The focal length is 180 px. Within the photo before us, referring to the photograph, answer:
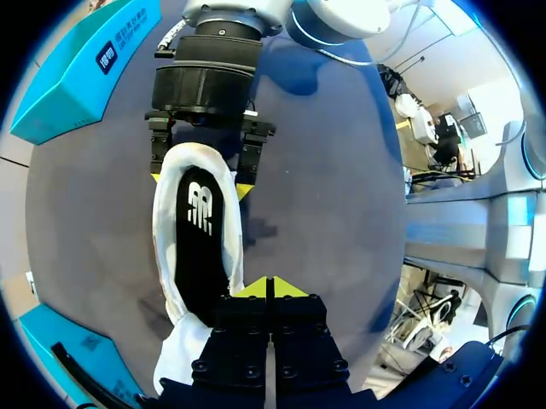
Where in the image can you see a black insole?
(200, 248)

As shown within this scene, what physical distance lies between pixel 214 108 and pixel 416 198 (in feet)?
2.723

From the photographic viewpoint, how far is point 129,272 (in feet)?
0.644

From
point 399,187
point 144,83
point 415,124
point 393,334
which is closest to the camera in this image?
point 144,83

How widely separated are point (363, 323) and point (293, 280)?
22.7cm

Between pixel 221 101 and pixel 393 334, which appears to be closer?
pixel 221 101

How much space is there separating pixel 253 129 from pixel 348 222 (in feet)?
0.734

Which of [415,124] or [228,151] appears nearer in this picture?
[228,151]

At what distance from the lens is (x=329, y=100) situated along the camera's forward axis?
0.293 m

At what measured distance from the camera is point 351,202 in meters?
0.294

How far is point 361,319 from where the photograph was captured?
0.300 m

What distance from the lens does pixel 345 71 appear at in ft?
1.024

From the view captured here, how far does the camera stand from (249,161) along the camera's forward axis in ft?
0.597

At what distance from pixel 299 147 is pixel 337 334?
0.364 metres

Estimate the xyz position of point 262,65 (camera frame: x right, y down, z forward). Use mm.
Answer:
(-17, -270, 260)

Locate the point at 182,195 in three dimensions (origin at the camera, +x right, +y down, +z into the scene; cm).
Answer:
(-10.2, -1.5, 19.0)

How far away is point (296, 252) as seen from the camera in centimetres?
26.5

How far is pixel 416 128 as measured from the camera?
1.459m
